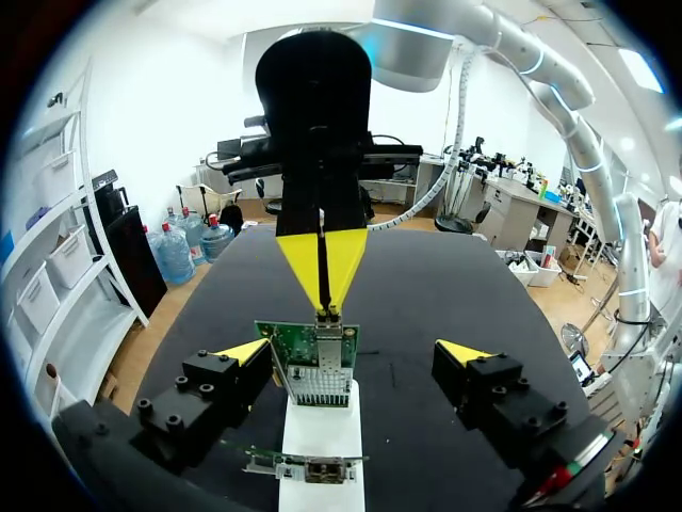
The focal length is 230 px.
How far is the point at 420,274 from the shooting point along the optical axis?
42.8 centimetres

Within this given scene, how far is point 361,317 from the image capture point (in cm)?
33.3

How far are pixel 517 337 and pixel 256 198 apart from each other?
3.261m

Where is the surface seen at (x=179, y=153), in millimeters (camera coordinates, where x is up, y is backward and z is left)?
(1121, -1619, 1792)

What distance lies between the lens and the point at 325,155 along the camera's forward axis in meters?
0.145

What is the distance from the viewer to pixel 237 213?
5.999 feet

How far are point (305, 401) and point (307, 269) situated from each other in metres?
0.151

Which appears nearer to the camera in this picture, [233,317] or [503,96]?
[233,317]

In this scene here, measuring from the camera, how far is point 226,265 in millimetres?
419

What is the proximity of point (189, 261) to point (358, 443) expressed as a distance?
5.878ft

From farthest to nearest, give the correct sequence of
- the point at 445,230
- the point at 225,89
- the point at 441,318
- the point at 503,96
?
the point at 225,89 → the point at 503,96 → the point at 445,230 → the point at 441,318

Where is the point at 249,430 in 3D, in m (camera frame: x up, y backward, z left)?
(-0.185, -0.173, 0.111)

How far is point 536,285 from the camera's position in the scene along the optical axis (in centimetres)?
155.0

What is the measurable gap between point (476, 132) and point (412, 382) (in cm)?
304.7

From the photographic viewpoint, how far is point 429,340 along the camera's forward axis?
297mm

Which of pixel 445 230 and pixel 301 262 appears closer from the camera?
pixel 301 262

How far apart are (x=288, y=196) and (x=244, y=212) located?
280.1 centimetres

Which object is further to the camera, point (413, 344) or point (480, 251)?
point (480, 251)

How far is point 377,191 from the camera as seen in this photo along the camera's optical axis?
2666 millimetres

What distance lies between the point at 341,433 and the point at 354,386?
0.204 feet

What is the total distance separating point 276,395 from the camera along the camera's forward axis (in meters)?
0.218

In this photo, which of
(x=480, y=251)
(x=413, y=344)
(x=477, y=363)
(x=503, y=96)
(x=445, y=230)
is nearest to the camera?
(x=477, y=363)

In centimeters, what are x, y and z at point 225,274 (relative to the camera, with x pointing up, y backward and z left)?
(-2.8, -39.4, 25.0)
